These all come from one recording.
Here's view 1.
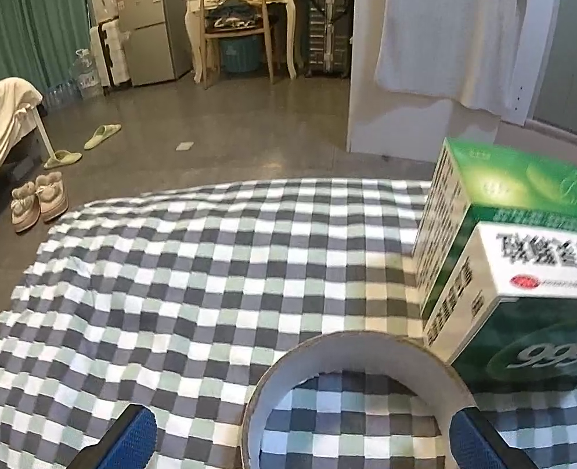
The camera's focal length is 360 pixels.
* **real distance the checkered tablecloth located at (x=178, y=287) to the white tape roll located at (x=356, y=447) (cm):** 11.7
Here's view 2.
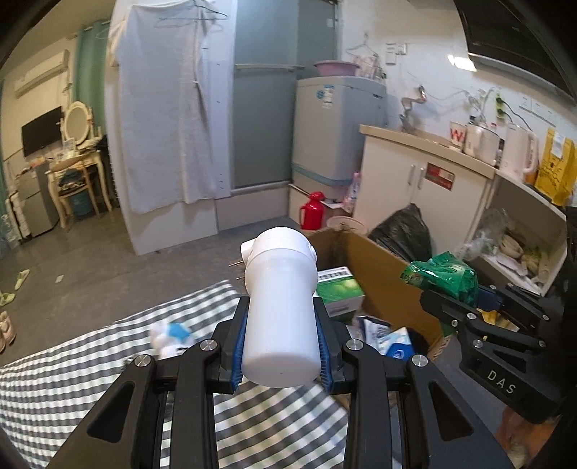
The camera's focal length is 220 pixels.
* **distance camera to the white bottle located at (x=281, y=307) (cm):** 9.2
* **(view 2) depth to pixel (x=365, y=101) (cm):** 102.2
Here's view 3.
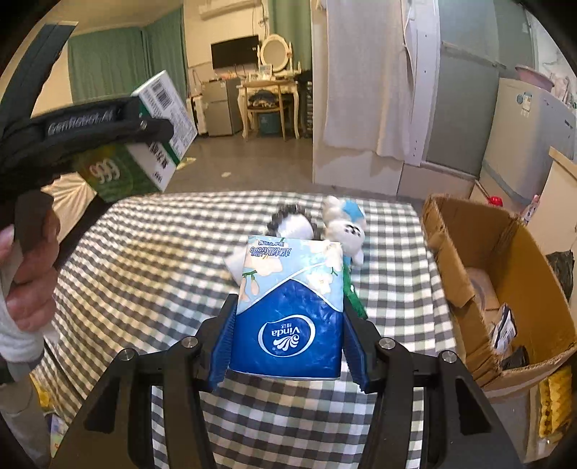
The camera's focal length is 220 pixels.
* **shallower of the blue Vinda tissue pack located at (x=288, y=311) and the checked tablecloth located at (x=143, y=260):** blue Vinda tissue pack
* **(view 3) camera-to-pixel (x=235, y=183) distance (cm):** 163.4
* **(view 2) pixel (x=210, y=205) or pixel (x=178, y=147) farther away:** pixel (x=210, y=205)
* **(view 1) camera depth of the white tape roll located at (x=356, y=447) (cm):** 11.8
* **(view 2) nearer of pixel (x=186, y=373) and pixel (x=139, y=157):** pixel (x=186, y=373)
